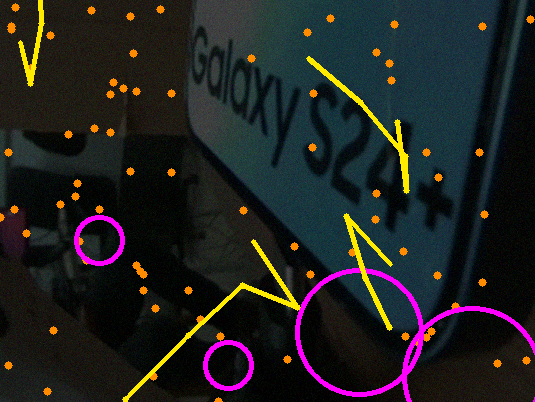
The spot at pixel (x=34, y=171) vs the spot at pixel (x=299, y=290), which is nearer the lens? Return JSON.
{"answer": "spot at pixel (x=299, y=290)"}

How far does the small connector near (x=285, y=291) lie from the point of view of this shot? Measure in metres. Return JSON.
{"answer_m": 0.092}

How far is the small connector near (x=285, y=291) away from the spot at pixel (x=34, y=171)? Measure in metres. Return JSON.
{"answer_m": 3.990}

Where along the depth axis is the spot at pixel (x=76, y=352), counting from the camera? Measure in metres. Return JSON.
{"answer_m": 0.346}

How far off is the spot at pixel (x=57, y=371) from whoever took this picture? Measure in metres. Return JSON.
{"answer_m": 0.331}

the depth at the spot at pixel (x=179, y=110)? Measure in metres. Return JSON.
{"answer_m": 0.981}

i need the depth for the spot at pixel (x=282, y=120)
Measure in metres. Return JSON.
{"answer_m": 0.073}

